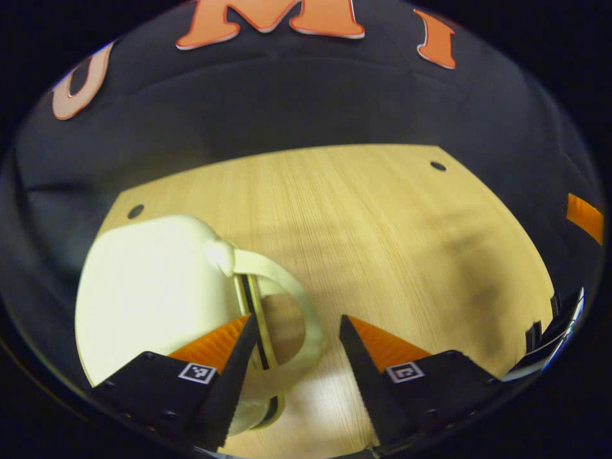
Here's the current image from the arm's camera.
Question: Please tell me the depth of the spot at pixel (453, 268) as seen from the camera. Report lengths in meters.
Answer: 0.251m

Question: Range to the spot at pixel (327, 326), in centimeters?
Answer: 22.0cm

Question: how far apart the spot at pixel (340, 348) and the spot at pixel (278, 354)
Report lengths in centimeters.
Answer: 7.4cm

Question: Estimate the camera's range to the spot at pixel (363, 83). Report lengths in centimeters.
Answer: 32.0cm

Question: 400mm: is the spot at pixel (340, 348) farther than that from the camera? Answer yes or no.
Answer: No

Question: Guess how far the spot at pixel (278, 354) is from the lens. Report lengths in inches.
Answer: 7.9in

